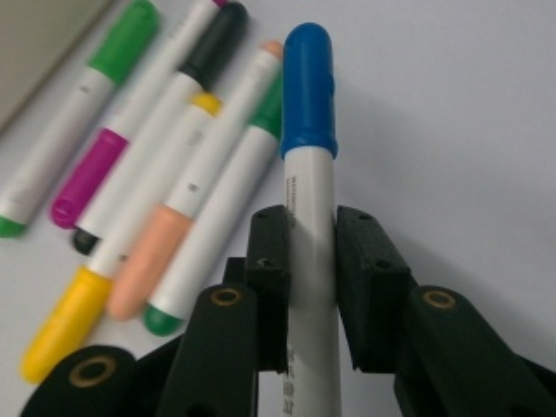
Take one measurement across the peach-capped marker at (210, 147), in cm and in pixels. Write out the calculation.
Physical size ≈ 13.5 cm
Edge pixels: (114, 318), (272, 40)
Apparent size = sqrt((272 - 114)^2 + (318 - 40)^2) = 320 px
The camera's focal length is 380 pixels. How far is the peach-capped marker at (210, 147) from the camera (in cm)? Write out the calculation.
Distance from the camera = focal length * physical size / apparent size = 380 * 13.5 / 320 = 16.0 cm
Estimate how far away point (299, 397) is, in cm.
8.3
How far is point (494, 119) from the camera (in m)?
0.153
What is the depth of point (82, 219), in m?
0.159
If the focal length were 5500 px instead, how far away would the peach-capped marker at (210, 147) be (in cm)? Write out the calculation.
Distance from the camera = focal length * physical size / apparent size = 5500 * 13.5 / 320 = 232.0 cm
